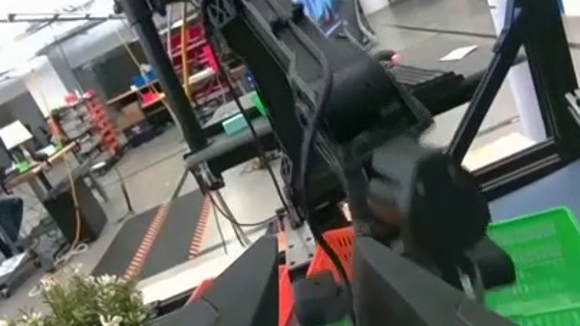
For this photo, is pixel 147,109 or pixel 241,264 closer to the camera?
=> pixel 241,264
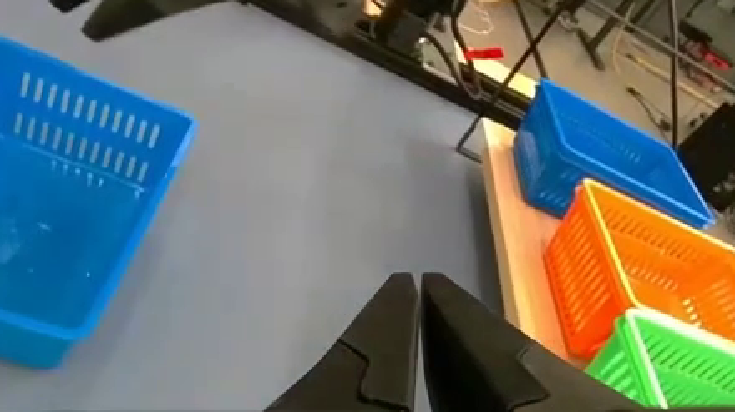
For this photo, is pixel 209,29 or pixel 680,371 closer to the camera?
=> pixel 680,371
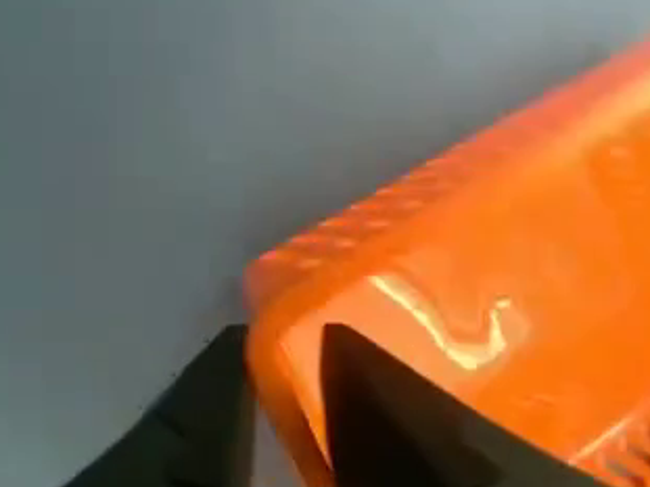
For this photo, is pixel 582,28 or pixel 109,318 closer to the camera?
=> pixel 109,318
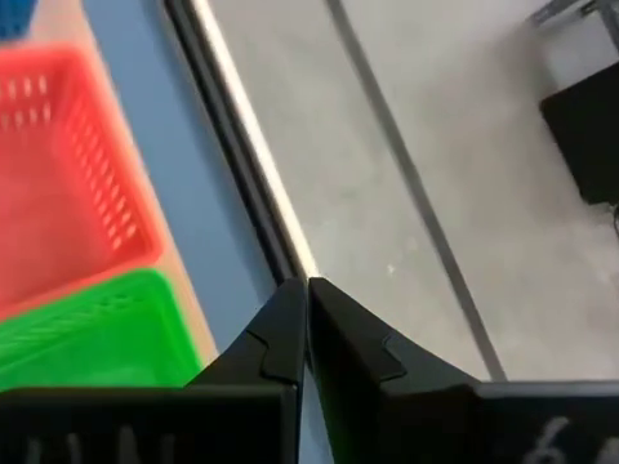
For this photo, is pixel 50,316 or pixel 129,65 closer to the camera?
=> pixel 50,316
